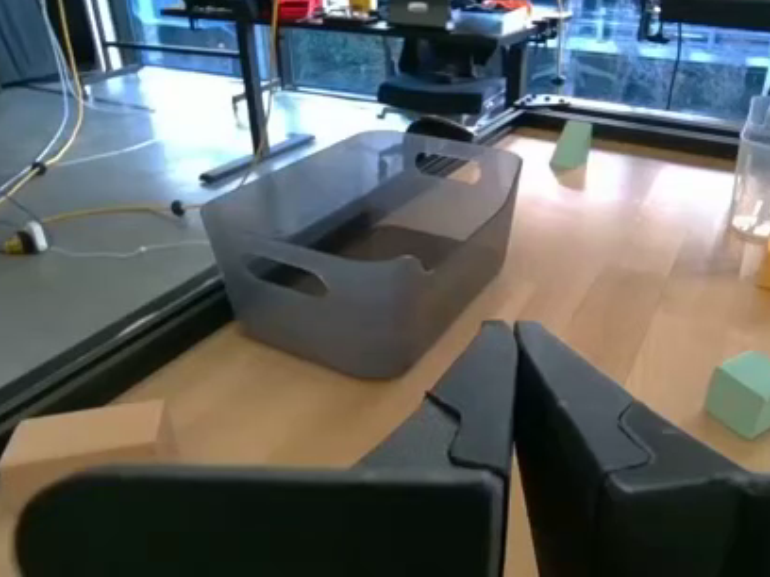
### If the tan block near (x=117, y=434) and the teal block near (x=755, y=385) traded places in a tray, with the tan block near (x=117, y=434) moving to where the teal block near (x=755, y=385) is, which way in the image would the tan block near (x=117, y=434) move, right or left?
Right

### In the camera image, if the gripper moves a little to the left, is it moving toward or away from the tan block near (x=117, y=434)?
Toward

